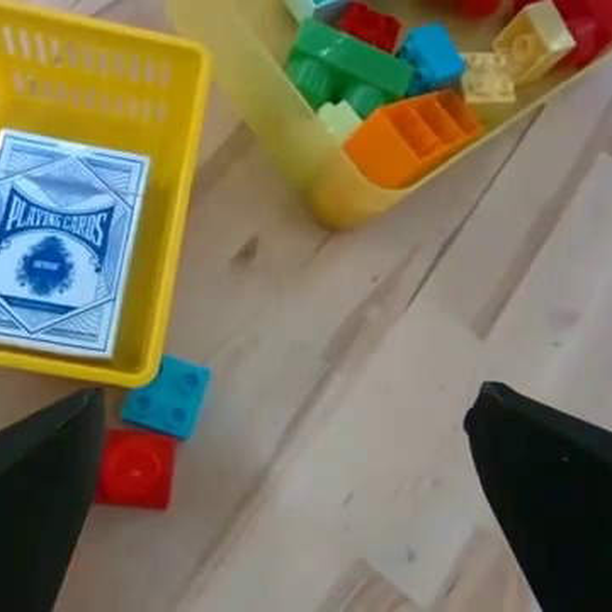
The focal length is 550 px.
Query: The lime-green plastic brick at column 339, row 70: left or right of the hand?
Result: Right.
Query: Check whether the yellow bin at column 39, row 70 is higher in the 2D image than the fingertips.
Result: Yes.
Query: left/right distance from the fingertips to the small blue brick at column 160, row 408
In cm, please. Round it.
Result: Left 4 cm.
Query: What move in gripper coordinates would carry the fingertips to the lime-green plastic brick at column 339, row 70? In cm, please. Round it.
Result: Right 4 cm, up 8 cm, forward 21 cm.
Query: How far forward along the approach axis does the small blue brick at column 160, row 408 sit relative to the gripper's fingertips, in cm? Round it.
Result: Approx. 11 cm.
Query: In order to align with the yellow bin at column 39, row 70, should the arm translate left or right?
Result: Left.
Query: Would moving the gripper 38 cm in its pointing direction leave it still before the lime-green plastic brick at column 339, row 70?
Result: No.
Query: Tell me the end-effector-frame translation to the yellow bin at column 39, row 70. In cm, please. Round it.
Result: Left 10 cm, up 7 cm, forward 18 cm.
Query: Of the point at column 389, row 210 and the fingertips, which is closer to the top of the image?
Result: The point at column 389, row 210.
